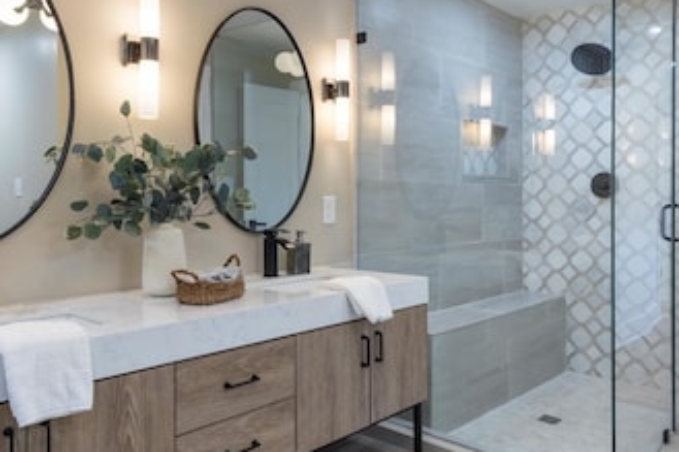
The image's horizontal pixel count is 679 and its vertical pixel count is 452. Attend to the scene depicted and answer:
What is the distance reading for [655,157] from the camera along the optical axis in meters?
2.92

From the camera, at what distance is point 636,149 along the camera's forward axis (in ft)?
9.44

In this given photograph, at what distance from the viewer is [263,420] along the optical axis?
1917 millimetres

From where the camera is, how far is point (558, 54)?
131 inches

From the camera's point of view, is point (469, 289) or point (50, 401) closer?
point (50, 401)

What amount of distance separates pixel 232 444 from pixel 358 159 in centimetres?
169

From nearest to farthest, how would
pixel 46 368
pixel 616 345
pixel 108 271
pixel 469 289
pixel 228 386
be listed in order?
pixel 46 368, pixel 228 386, pixel 108 271, pixel 616 345, pixel 469 289

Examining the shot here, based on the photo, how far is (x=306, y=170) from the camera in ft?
9.37

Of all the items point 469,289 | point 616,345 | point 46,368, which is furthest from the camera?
point 469,289

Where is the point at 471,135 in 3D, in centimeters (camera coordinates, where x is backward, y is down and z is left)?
(-346, -53, -77)

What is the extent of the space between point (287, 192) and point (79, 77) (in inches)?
40.9

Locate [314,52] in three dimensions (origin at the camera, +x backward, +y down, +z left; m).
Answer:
(-2.89, -0.85, 0.12)

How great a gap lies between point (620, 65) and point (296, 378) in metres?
2.03

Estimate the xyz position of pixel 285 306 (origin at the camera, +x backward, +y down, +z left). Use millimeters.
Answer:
(-1977, 255, 172)

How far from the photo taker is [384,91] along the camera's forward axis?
318cm

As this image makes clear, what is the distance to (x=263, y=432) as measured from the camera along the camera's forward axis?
1919mm

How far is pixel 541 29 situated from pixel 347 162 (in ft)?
4.82

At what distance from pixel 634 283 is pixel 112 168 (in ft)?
7.87

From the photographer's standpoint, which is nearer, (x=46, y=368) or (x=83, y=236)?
(x=46, y=368)

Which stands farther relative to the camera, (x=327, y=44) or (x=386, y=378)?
(x=327, y=44)

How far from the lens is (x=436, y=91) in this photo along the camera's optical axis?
335 cm

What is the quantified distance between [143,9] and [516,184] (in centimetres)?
236

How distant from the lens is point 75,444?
149 centimetres
